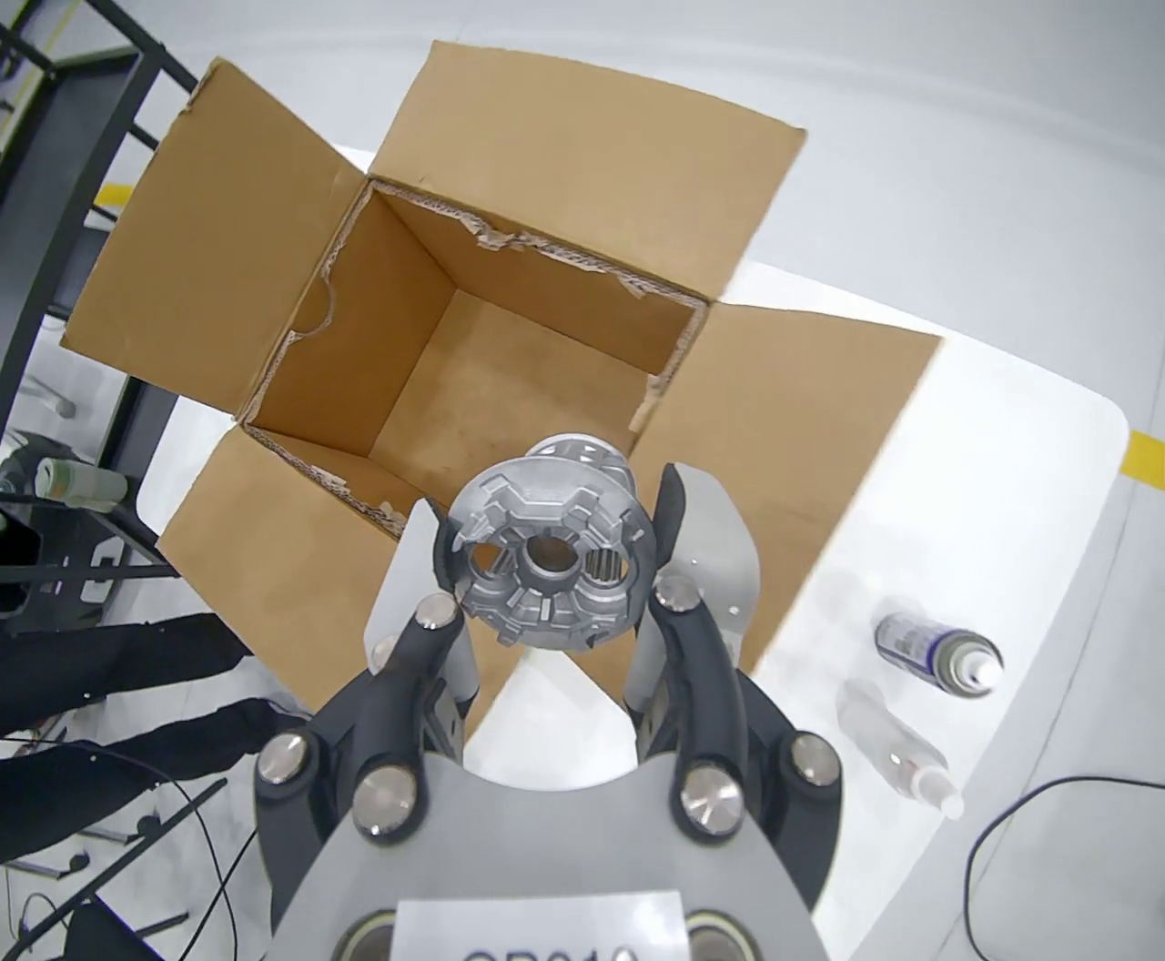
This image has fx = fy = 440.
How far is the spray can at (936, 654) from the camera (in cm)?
30.1
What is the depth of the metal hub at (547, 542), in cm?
11.7
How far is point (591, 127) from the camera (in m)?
0.303
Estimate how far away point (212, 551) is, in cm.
33.2
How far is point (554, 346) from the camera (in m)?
0.458
